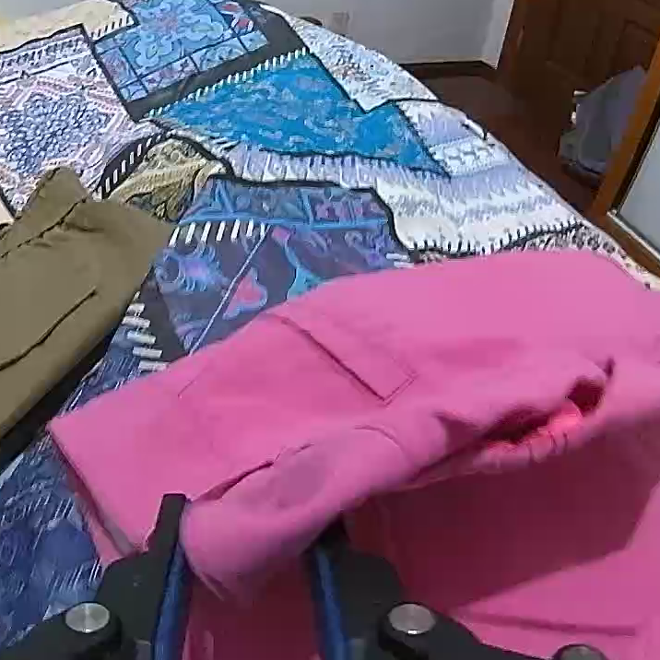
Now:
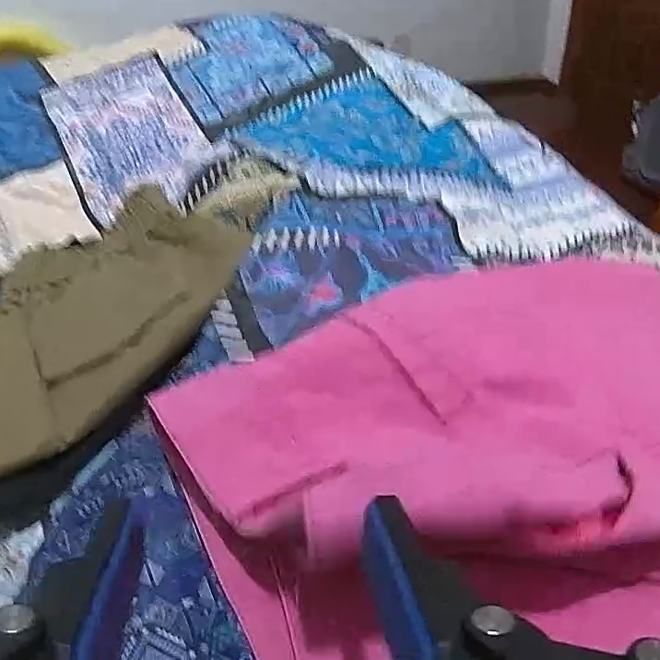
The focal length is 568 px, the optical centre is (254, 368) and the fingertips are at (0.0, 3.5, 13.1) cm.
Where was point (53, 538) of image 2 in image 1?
out of view
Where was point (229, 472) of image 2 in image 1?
[141, 492]
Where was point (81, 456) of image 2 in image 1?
out of view
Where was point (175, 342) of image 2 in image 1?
[87, 343]
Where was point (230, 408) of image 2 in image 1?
[145, 419]
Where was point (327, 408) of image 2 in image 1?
[255, 412]
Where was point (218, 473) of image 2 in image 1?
[127, 495]
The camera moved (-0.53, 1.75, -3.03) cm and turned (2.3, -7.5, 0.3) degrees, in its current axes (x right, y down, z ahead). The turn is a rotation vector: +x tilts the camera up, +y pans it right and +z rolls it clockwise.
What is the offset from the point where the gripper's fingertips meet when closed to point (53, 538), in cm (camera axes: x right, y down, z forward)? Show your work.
In image 1: out of view, so can't triangulate
Depth ≈ 29.7 cm
Right of the camera ≈ -11.4 cm
Down from the camera ≈ 9.6 cm
Offset = (right, down, depth) − fingertips = (-11.4, 9.6, 29.7) − (0.0, 3.5, 13.1) = (-11.4, 6.1, 16.6) cm
Would closing now pinch that exact spot? no
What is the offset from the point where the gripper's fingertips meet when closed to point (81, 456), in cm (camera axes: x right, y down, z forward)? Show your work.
In image 1: out of view, so can't triangulate
Depth ≈ 35.9 cm
Right of the camera ≈ -11.4 cm
Down from the camera ≈ 5.8 cm
Offset = (right, down, depth) − fingertips = (-11.4, 5.8, 35.9) − (0.0, 3.5, 13.1) = (-11.4, 2.3, 22.8) cm
Would closing now pinch that exact spot? no
